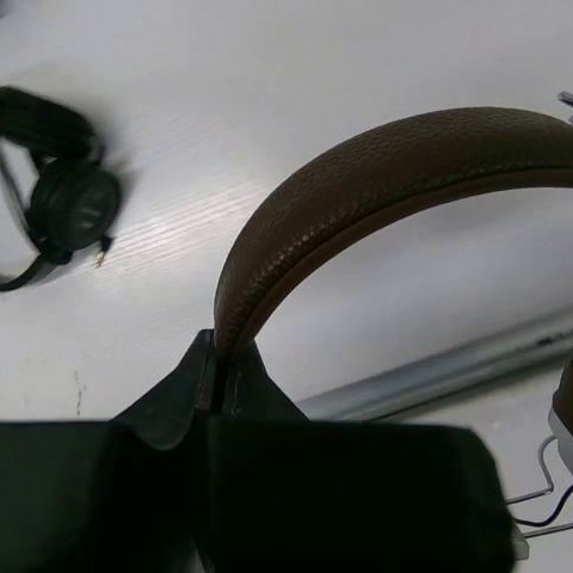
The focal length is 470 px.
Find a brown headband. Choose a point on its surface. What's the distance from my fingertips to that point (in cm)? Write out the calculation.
Where the fingertips would meet: pixel (228, 343), depth ≈ 14.9 cm
Brown headband: pixel (416, 164), depth ≈ 9.5 cm
Ahead = object depth - fingertip depth = 9.5 - 14.9 = -5.4 cm
Right of the fingertips ≈ 4.0 cm
Down from the fingertips ≈ -4.2 cm
Straight-line distance = √(ahead² + right² + down²) = √((-5.4)² + 4.0² + (-4.2)²) = 7.9 cm
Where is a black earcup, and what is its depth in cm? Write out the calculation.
Pixel: (75, 196)
Opposite edges: (54, 245), (94, 165)
Size in pixels = √((94 - 54)² + (245 - 165)²) = 89 px
True size ≈ 6.4 cm
Depth = focal length · true size / size in pixels = 470 · 6.4 / 89 = 33.8 cm
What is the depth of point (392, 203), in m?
0.096
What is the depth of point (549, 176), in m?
0.093
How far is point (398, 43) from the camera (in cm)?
34.1
